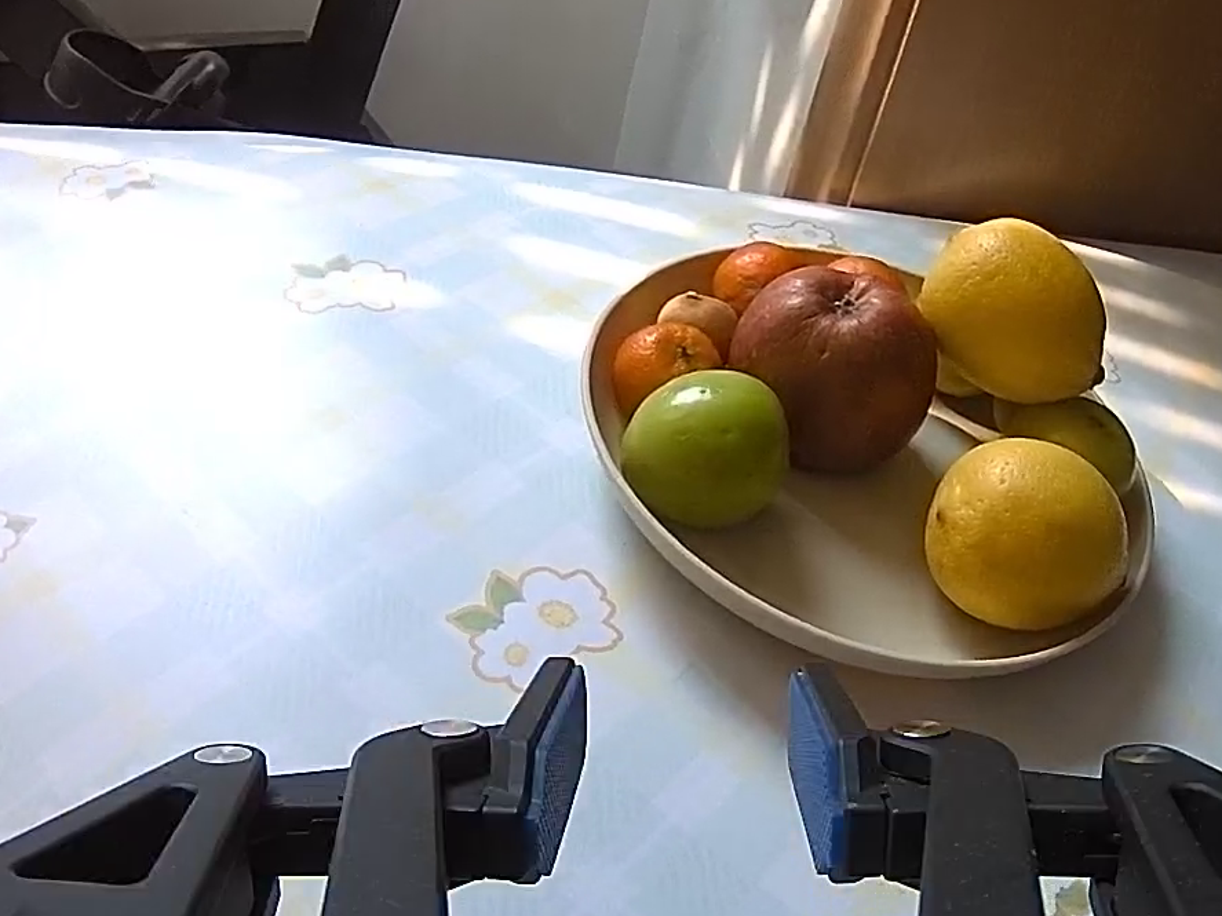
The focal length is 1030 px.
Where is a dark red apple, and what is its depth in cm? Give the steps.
Position in the image: (839, 364)
Endpoints: (782, 276), (898, 451)
Apparent size = √((898 - 782)² + (451 - 276)²) = 210 px
Actual size ≈ 6.6 cm
Distance from the camera = focal length · actual size / apparent size = 1030 · 6.6 / 210 = 32.4 cm
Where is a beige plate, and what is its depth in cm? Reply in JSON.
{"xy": [846, 598], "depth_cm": 30.2}
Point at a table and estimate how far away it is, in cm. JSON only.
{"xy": [81, 405], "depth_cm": 29.4}
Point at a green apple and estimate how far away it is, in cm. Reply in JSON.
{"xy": [704, 446], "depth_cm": 28.5}
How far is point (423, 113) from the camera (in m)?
1.083
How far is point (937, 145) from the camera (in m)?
0.530
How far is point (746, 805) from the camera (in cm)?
24.8
